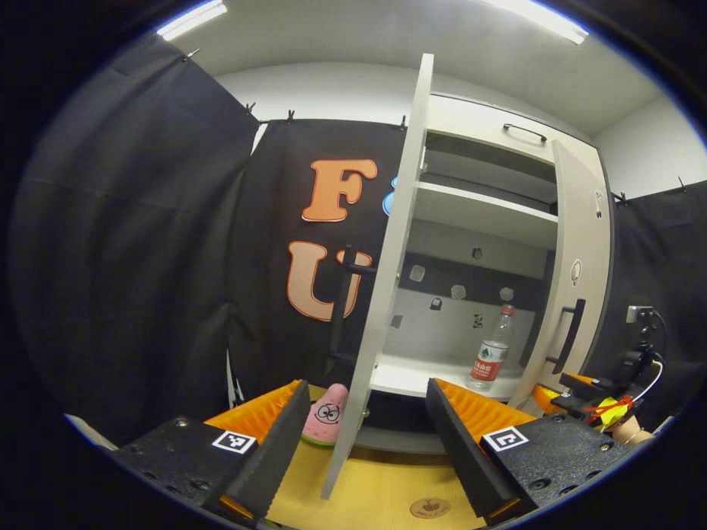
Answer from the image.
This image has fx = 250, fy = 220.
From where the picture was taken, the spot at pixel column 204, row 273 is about 76.0 cm away.
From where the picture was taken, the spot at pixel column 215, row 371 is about 76.8 cm away.
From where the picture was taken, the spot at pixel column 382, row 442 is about 42.5 cm away.
